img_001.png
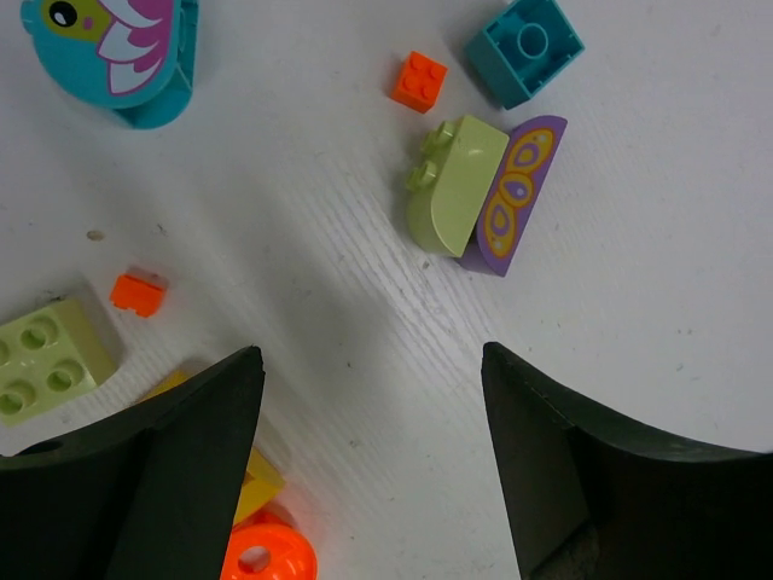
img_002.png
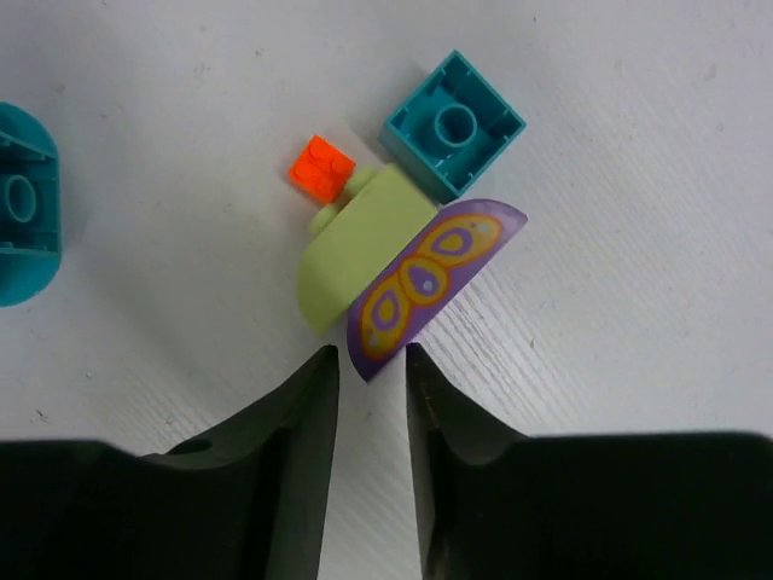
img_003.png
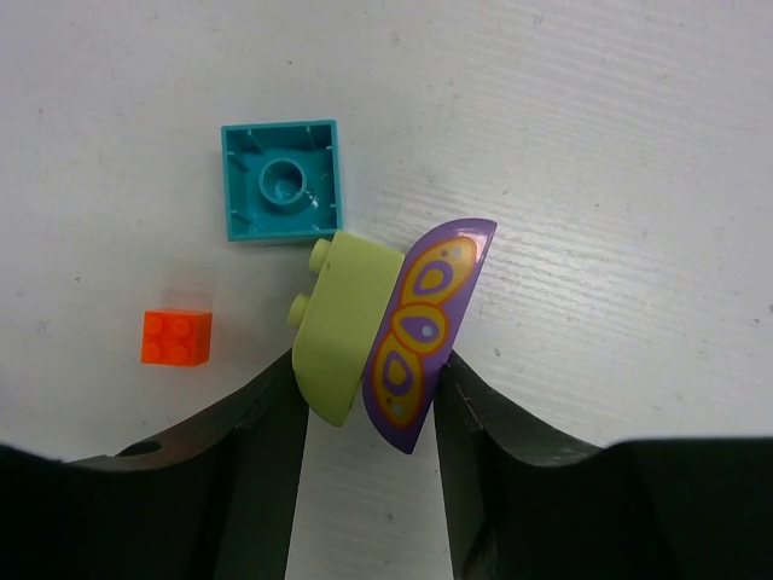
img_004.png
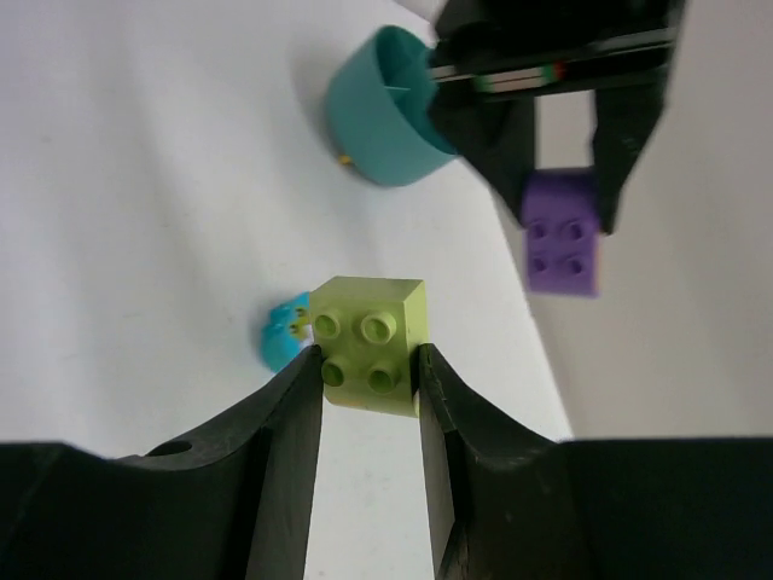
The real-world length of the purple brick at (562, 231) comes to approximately 56 millimetres.
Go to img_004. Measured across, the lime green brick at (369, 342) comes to 29 millimetres.
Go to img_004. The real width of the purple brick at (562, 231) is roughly 32 millimetres.
